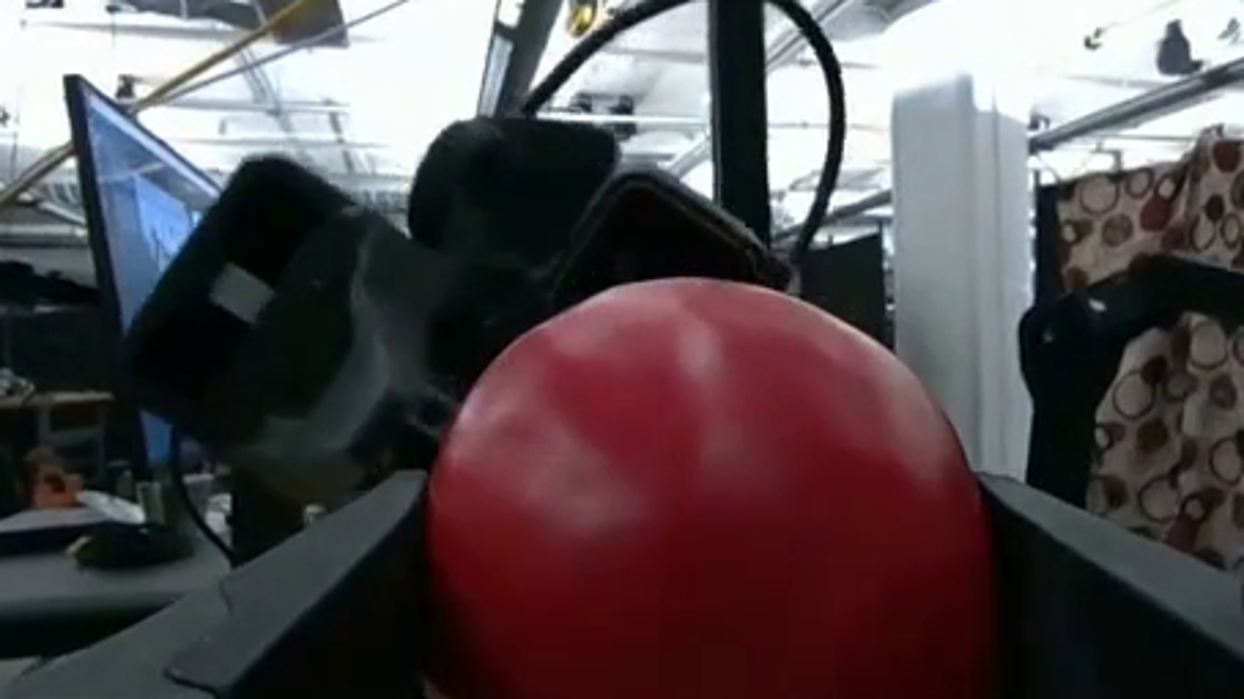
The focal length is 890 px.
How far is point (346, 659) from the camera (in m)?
0.079
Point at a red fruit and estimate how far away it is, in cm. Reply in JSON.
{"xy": [708, 524], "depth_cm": 8.4}
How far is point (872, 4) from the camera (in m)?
4.458
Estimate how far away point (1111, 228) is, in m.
2.830
